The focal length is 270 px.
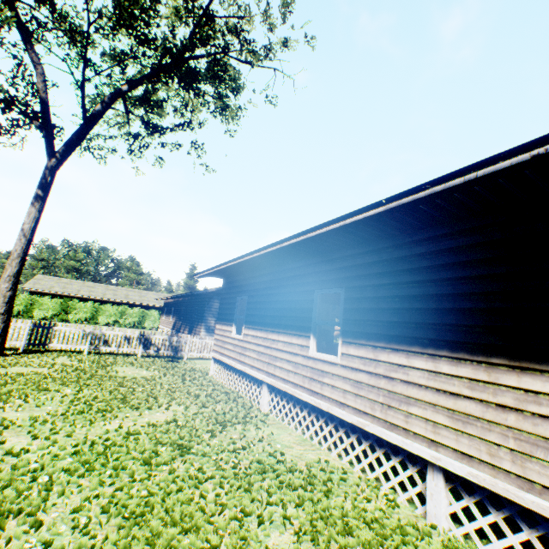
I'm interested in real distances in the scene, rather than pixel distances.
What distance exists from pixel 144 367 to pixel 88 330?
4284mm

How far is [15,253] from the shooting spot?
11398 millimetres

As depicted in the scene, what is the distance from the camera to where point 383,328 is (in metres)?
5.02

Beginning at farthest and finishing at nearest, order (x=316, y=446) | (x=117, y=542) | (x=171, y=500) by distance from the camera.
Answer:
1. (x=316, y=446)
2. (x=171, y=500)
3. (x=117, y=542)

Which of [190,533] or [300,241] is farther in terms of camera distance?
[300,241]

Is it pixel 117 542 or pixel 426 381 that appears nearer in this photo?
pixel 117 542

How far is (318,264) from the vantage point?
7.03 m

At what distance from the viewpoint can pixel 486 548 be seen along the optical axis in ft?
10.8

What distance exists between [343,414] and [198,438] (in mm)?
2974

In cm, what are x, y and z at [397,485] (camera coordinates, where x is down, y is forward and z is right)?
(334, 435, 195)

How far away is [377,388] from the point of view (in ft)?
16.0

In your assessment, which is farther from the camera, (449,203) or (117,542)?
(449,203)

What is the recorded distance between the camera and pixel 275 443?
19.3 feet

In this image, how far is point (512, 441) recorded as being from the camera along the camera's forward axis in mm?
3215

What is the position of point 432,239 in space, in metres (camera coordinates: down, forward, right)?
(-0.57, 4.54, 2.61)

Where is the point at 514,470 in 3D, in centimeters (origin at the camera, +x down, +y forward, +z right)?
(225, 315, 276)

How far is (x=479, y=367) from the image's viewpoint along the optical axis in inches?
143

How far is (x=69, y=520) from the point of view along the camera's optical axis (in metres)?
3.18

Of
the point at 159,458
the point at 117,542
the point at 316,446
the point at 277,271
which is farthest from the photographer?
the point at 277,271

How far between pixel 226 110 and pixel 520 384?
20.9 metres

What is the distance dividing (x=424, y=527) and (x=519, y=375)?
2424mm

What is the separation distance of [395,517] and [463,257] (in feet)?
12.3

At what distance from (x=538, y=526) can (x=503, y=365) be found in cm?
165
